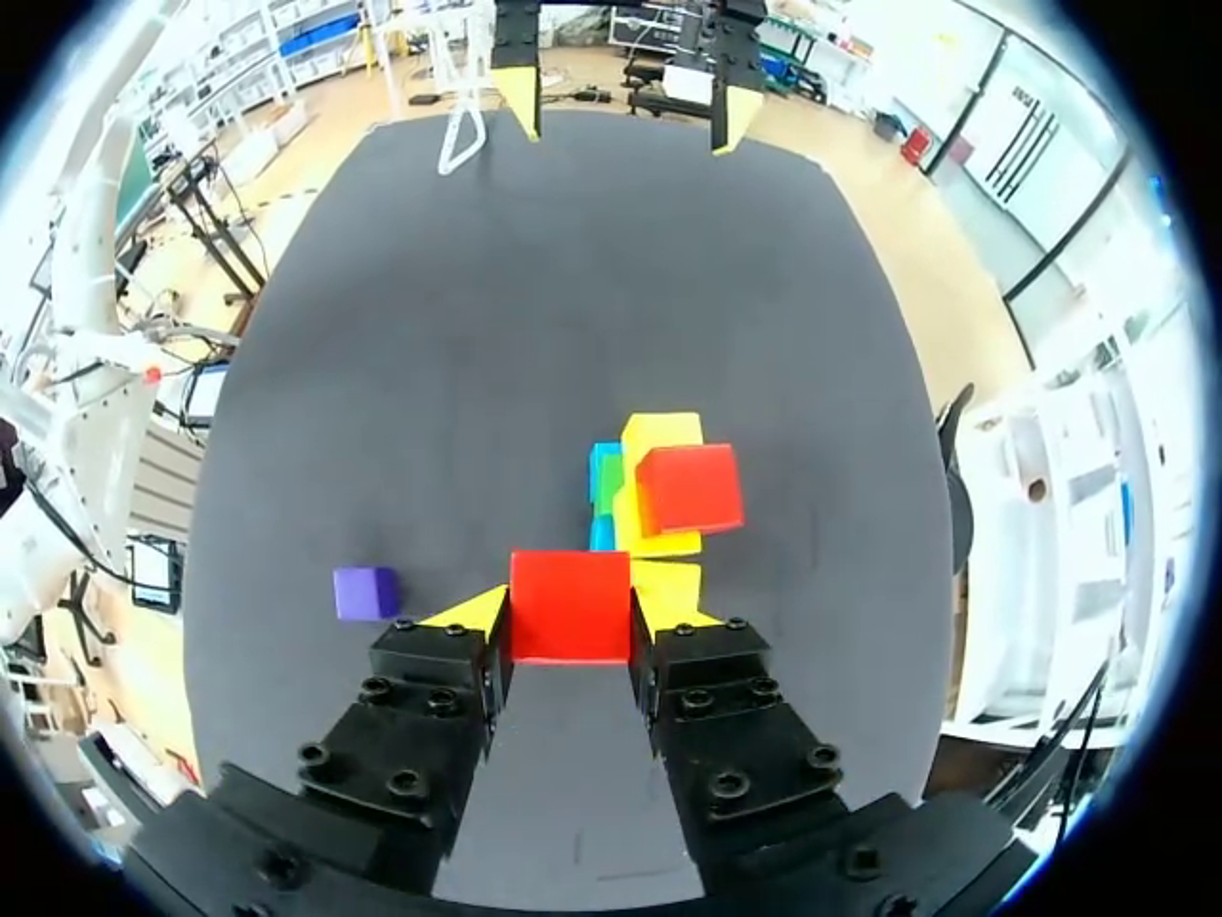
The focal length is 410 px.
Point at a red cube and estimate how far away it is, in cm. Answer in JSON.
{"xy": [690, 491], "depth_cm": 13.2}
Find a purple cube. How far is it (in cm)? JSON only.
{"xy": [367, 591], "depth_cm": 18.9}
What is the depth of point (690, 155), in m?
0.385
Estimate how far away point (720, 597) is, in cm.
23.2
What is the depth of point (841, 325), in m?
0.313
